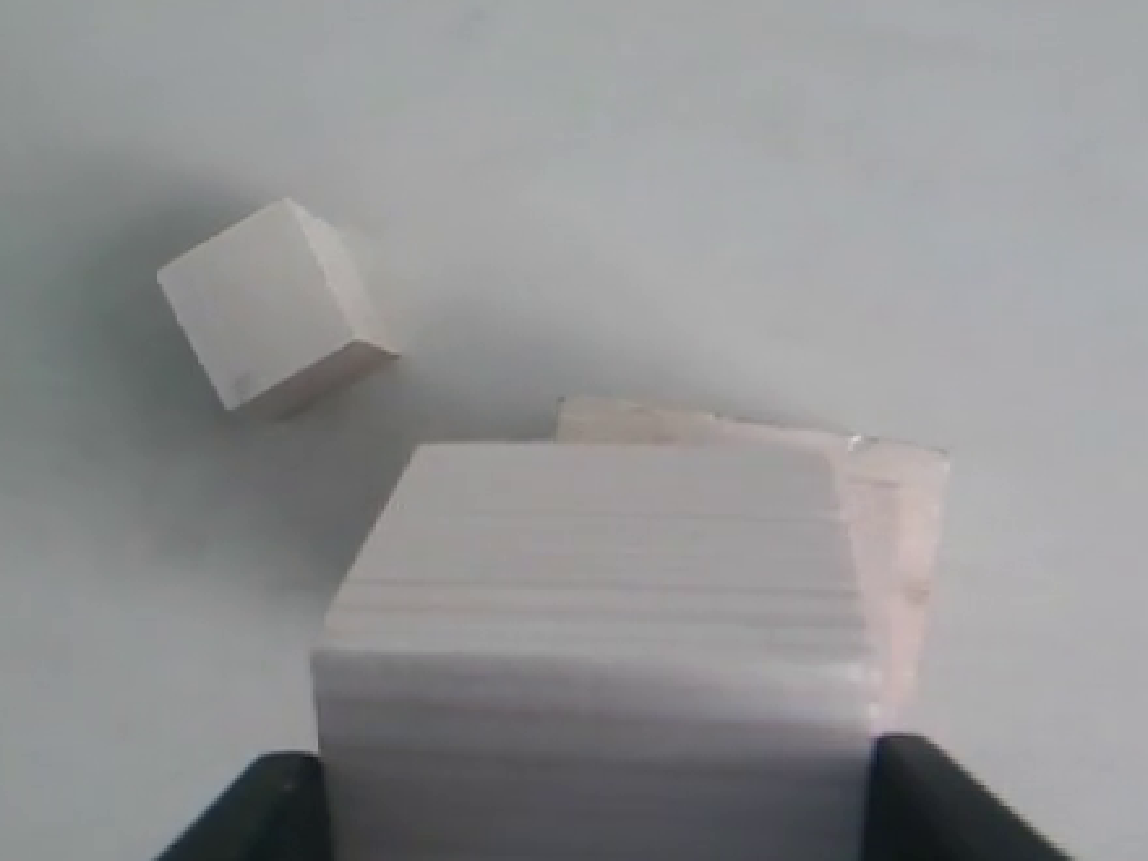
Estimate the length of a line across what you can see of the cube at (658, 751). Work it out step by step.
Actual size ≈ 4.7 cm
Opposite edges: (323, 747), (868, 755)
Size in the image = √((868 − 323)² + (755 − 747)²) = 545 px
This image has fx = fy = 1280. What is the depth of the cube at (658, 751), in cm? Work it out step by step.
Depth = focal length × actual size / size in the image = 1280 × 4.7 / 545 = 11.0 cm
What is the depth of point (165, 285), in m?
0.33
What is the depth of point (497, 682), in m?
0.11
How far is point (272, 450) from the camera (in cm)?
36.1
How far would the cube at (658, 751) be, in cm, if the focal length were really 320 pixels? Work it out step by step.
Depth = focal length × actual size / size in the image = 320 × 4.7 / 545 = 2.8 cm
